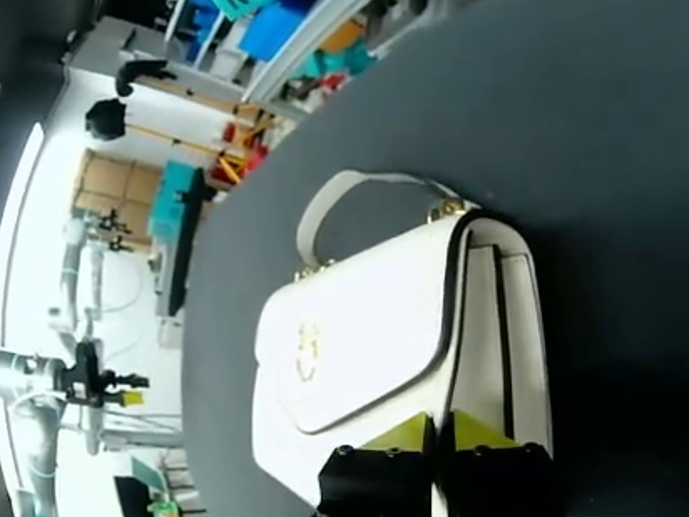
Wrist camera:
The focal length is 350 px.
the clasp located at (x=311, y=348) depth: 0.183 meters
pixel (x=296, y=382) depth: 0.189 meters
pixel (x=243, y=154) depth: 3.550 meters
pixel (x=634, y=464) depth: 0.086 meters
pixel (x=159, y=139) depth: 2.962 meters
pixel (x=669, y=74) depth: 0.097 meters
